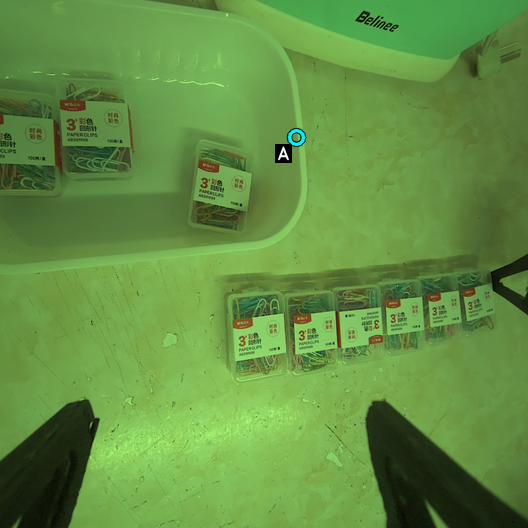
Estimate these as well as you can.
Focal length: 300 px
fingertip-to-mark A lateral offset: 5.7 cm to the right
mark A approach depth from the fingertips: 18.0 cm
